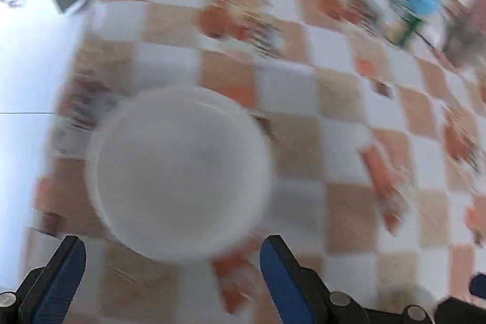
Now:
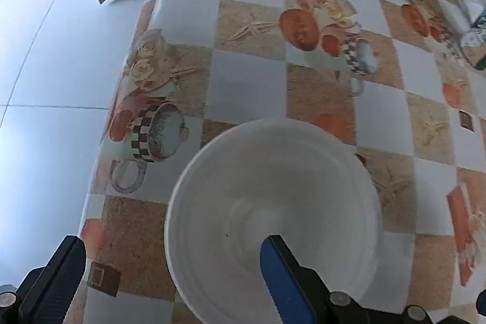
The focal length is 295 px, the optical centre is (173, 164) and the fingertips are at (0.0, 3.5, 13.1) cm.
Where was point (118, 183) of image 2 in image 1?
[62, 147]
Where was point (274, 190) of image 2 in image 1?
[182, 144]
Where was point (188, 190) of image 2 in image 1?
[108, 142]
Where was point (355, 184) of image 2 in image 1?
[247, 135]
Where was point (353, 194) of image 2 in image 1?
[245, 143]
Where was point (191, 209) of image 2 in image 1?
[113, 158]
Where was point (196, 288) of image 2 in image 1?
[125, 227]
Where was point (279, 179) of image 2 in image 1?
[182, 132]
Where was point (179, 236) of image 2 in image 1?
[105, 182]
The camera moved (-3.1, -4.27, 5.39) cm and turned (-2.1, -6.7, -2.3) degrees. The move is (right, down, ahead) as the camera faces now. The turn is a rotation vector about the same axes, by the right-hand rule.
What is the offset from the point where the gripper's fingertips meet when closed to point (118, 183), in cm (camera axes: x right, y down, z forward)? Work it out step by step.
Match in image 1: (62, 147)
Lens distortion: small
Corrected for the turn = (62, 147) rotated by (2.1, 6.7, 2.3) degrees = (101, 133)
Parallax in y = 133 - 183 = -50 px
Pixels from centre = 133 - 164 = -31 px
Depth = (focal length * move down - pixels from centre * move ahead) / parallax = (295 * (-4.27) - (-31) * 5.39) / (-50) = (-1259.65 - (-167.09)) / (-50) = -1092.56 / (-50) = 21.9 cm
Right of the camera = (x - centre x) * depth / focal length = (118 - 173) * 21.9 / 295 = -4.1 cm
Down from the camera = (y - centre y) * depth / focal length = (183 - 164) * 21.9 / 295 = 1.4 cm
Offset = (right, down, depth) - fingertips = (-4.1, 1.4, 21.9) - (0.0, 3.5, 13.1) = (-4.1, -2.1, 8.8) cm
Would closing now pinch that exact spot? no
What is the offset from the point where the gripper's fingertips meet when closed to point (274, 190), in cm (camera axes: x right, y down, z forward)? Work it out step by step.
Match in image 1: (182, 144)
Lens distortion: too large to triangulate
Estimated depth ~ 19.1 cm
Right of the camera ~ 6.8 cm
Down from the camera ~ 1.8 cm
Offset = (right, down, depth) - fingertips = (6.8, 1.8, 19.1) - (0.0, 3.5, 13.1) = (6.8, -1.7, 6.0) cm
Would closing now pinch that exact spot? no
